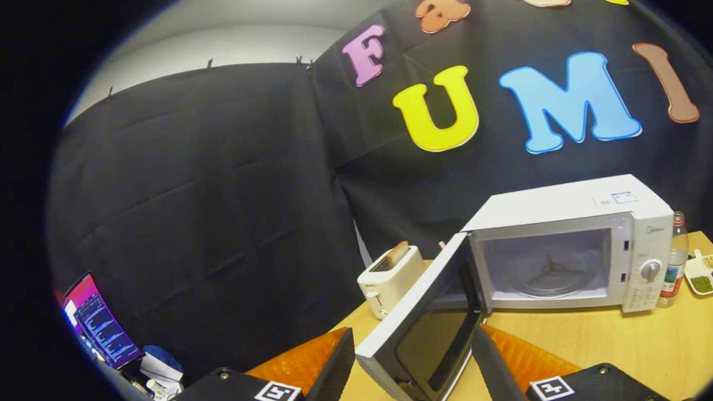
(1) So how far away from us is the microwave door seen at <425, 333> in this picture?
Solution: 276 millimetres.
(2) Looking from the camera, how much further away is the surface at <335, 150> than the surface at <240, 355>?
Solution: 458 millimetres.
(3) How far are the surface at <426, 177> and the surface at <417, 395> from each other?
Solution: 784 millimetres.
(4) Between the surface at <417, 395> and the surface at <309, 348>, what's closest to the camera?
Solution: The surface at <309, 348>.
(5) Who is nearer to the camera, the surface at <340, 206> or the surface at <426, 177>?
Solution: The surface at <426, 177>.
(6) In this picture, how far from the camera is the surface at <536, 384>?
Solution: 46 millimetres.
